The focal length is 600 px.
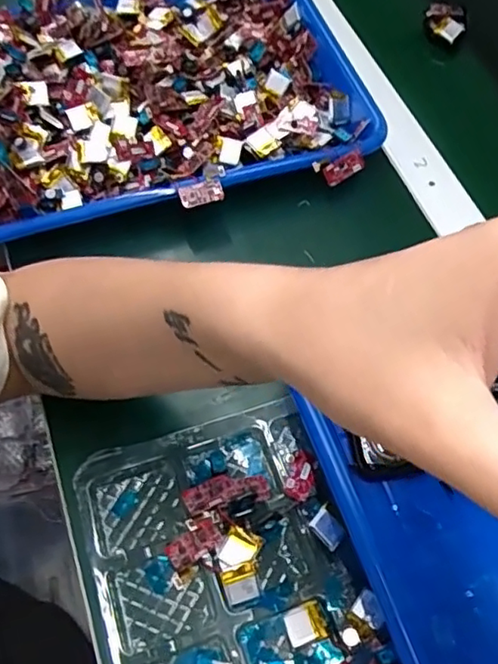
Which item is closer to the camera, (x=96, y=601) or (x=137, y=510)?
(x=96, y=601)

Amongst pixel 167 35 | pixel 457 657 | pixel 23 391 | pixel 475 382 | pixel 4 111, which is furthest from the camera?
pixel 167 35

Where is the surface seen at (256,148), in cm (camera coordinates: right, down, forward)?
(0.6, -13.3, 44.5)

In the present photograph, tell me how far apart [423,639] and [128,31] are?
49.5 centimetres

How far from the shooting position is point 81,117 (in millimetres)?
462

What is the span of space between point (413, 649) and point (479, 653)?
0.031 metres

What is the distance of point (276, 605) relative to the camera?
308 mm

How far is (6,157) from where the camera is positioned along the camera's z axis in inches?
17.07

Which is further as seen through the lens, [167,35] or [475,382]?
[167,35]

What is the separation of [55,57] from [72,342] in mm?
333

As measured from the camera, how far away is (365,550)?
314mm

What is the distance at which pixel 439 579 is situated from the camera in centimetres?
30.4

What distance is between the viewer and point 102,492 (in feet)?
1.116

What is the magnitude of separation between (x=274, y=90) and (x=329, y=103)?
4.5cm

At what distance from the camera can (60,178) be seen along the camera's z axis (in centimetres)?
44.7

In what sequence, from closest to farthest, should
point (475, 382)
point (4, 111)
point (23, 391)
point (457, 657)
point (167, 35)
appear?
point (475, 382) → point (457, 657) → point (23, 391) → point (4, 111) → point (167, 35)

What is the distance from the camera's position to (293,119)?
45.0cm

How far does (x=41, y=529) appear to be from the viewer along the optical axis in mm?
497

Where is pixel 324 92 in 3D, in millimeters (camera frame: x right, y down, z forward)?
(60, -188, 485)

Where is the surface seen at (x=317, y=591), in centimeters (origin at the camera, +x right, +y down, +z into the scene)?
(3.5, 13.5, 30.7)

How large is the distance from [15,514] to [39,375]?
27.1 centimetres

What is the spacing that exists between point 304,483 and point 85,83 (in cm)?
34.5
